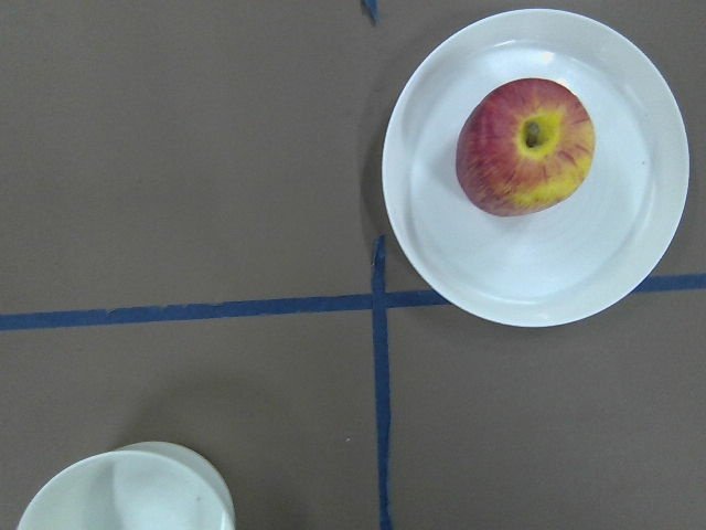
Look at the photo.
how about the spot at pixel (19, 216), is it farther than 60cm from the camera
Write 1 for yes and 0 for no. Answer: 0
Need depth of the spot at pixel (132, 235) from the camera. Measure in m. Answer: 0.312m
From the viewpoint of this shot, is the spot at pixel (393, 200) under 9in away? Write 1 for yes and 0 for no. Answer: 0
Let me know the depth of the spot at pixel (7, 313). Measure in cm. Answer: 31.1cm
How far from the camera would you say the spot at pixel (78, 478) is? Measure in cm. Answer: 29.0cm
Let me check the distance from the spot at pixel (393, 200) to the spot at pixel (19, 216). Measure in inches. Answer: 8.9in
